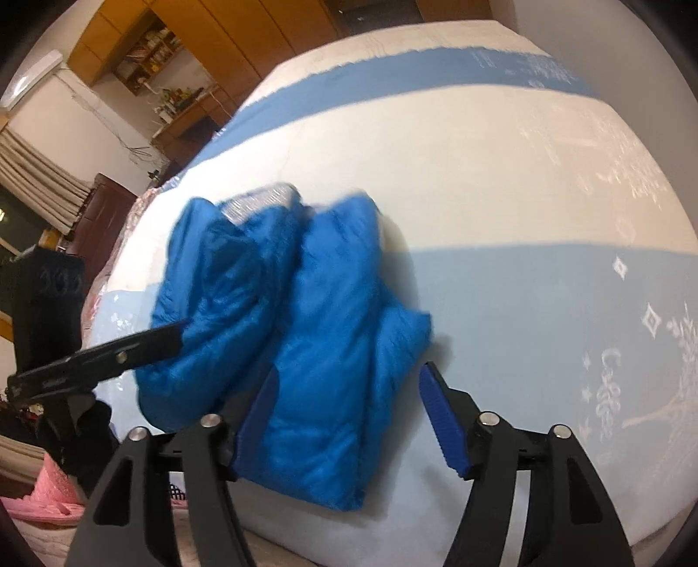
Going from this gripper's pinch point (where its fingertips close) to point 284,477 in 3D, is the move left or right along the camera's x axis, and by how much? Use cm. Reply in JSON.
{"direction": "left", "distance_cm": 4.7}

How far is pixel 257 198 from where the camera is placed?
254mm

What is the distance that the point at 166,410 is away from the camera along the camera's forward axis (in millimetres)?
166

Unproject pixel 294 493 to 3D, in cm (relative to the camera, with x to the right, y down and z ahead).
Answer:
(-4.1, 14.6, 15.5)

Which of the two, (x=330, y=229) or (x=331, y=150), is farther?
(x=331, y=150)

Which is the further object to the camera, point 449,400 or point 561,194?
point 561,194

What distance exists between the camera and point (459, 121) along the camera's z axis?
28.8 cm

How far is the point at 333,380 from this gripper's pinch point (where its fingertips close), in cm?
4.1

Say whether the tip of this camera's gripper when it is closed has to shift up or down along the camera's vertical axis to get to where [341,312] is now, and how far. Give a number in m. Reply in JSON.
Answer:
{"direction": "up", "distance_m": 0.025}

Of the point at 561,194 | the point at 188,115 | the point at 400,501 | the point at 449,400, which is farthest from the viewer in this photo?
the point at 188,115

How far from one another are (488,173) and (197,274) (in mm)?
303

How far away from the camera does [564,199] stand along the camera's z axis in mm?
196

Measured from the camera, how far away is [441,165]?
267mm

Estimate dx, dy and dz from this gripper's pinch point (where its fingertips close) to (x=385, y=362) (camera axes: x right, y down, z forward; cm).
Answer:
(2.4, 0.9, 4.8)

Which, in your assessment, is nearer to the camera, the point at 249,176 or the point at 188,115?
the point at 249,176

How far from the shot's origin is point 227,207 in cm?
26.2

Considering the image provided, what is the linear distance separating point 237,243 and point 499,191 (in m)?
0.25

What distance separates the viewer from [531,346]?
0.17 m

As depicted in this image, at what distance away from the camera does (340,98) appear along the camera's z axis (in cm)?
42.3

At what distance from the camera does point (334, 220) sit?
24.0 centimetres

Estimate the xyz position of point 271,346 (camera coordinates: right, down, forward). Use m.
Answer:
(-0.061, 0.039, 0.201)

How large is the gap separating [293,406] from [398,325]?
9.2 cm

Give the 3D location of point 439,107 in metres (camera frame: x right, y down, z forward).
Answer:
(0.136, -0.283, 0.312)

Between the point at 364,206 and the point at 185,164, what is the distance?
2952 mm

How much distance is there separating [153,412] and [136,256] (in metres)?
0.58

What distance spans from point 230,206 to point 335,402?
0.23m

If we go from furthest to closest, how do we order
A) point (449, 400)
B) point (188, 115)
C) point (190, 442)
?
point (188, 115), point (449, 400), point (190, 442)
